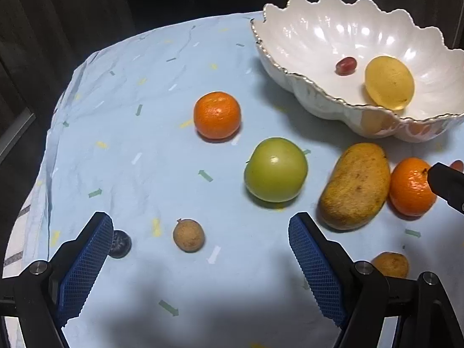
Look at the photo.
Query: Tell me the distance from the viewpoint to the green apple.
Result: 16.7 cm
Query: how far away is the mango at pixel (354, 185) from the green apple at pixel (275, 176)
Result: 5.8 cm
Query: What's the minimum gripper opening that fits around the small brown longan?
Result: 2.3 cm
